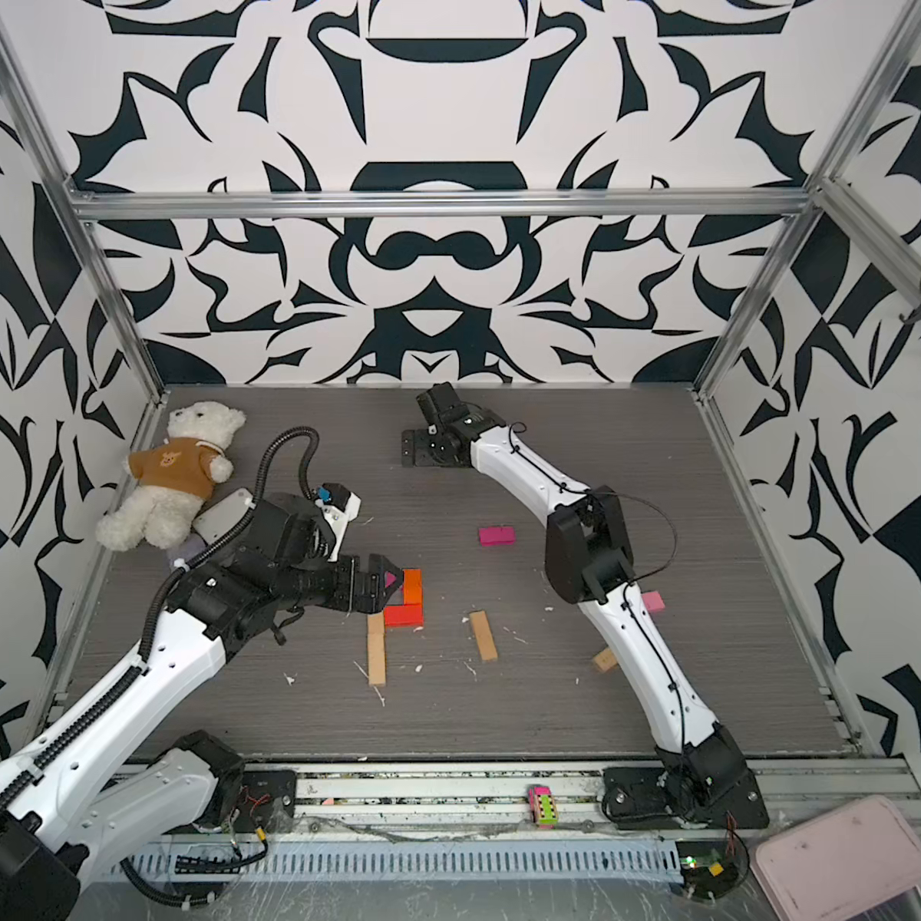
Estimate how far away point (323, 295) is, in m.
1.104
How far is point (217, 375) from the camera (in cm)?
123.6
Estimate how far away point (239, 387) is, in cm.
126.6
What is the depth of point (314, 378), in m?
1.271
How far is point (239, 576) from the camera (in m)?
0.590
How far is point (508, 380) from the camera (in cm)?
127.2
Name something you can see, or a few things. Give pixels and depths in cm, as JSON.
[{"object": "red block", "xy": [408, 615], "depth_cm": 91.3}, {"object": "magenta block", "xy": [490, 535], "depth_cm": 100.0}, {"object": "white teddy bear brown shirt", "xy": [175, 477], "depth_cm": 99.6}]
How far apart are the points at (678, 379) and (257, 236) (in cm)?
93.1
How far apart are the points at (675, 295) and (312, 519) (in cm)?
87.8
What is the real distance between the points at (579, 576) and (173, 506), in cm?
63.3
